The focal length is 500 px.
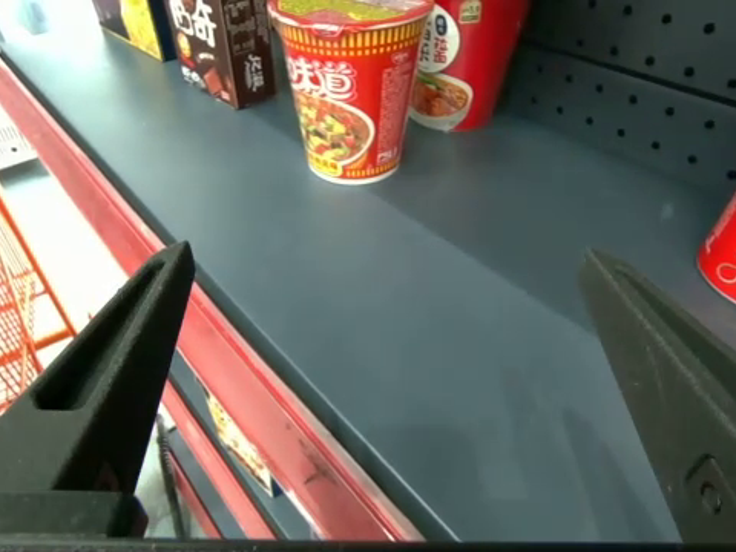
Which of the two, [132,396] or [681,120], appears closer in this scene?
[132,396]

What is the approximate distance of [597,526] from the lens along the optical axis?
17.0 centimetres

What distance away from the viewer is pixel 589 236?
0.890 ft

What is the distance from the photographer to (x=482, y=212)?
0.940ft

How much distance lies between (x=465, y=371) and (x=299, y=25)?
6.94 inches

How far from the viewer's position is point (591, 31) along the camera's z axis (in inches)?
12.22

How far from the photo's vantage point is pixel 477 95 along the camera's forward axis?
32.8 cm

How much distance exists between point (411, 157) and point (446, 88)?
0.161 ft

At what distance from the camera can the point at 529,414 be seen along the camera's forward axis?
0.654 feet

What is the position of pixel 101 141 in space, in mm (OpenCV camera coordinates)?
(-190, -96, 349)

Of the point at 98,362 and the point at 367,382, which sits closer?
the point at 98,362

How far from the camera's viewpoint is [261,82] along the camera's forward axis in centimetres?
37.6

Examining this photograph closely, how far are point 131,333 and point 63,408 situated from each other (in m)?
0.02

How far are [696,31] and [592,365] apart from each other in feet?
0.64

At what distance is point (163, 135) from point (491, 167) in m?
0.23

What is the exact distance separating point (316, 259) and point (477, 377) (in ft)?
0.34

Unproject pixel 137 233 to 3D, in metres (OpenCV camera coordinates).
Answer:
(-0.134, -0.024, 0.286)

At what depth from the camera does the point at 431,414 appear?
0.20m

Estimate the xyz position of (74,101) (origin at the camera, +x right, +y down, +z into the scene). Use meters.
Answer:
(-0.237, -0.141, 0.394)

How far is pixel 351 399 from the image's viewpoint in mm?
206

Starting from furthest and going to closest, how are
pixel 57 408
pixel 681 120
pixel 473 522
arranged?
pixel 681 120 > pixel 473 522 > pixel 57 408

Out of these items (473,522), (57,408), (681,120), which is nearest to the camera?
(57,408)

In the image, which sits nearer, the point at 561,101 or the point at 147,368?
the point at 147,368
